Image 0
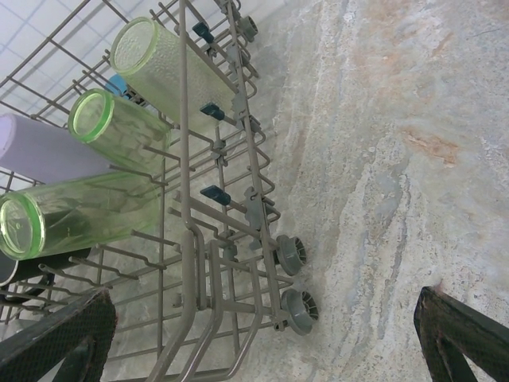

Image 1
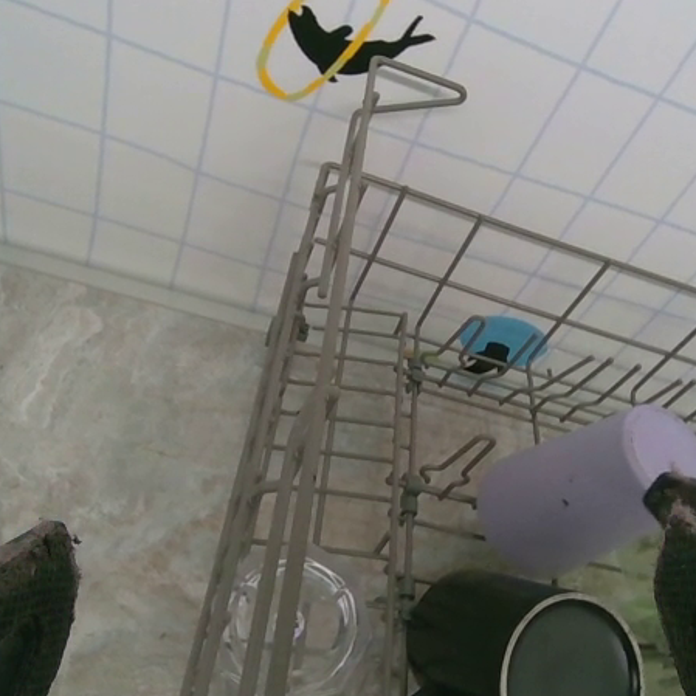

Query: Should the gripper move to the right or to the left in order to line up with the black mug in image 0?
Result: Left
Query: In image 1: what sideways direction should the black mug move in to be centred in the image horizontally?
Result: Left
